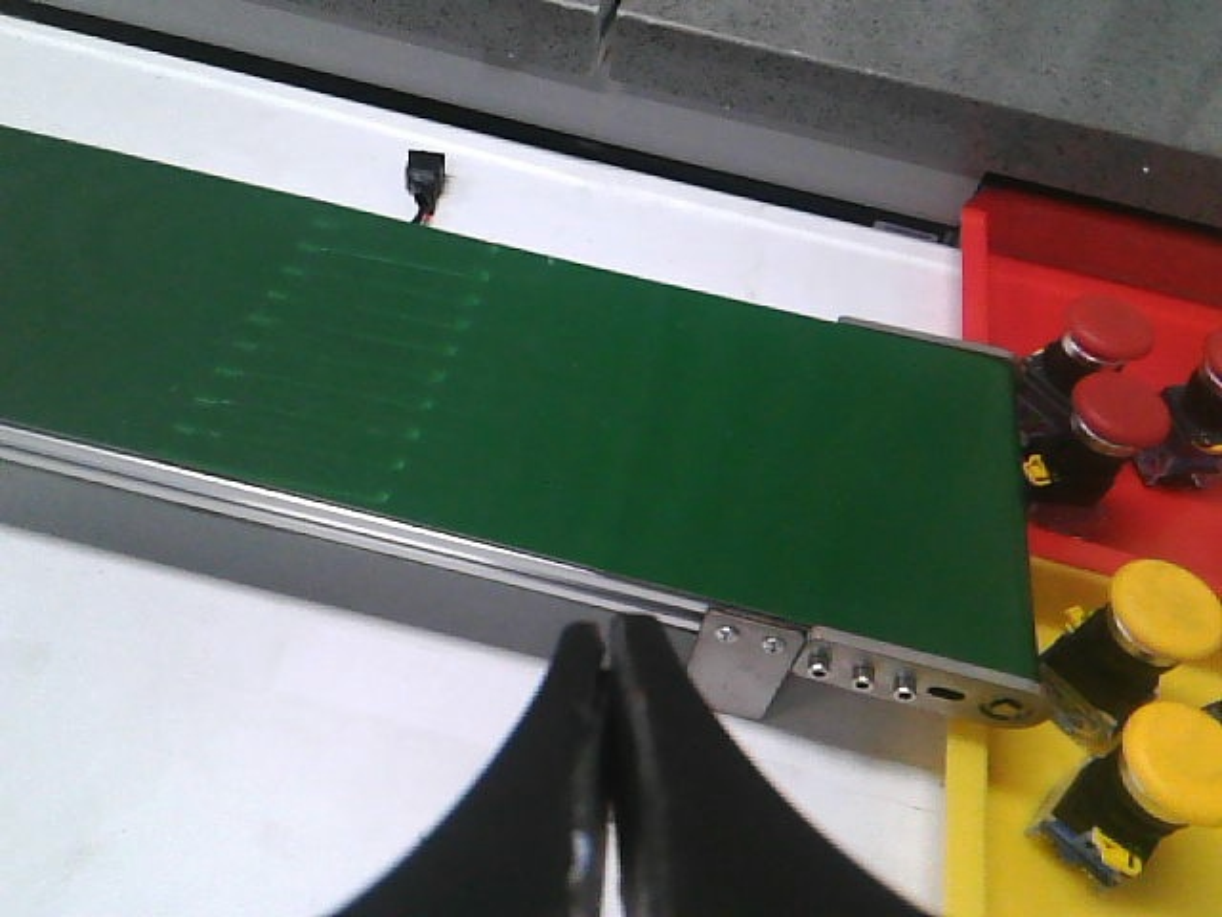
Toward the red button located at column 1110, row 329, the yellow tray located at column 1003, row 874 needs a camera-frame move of 0.07 m to the right, 0.20 m up and 0.07 m forward.
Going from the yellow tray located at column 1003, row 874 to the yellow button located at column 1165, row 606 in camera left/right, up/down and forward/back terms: 0.05 m to the right, 0.10 m up and 0.01 m back.
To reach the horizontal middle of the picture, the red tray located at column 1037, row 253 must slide left.
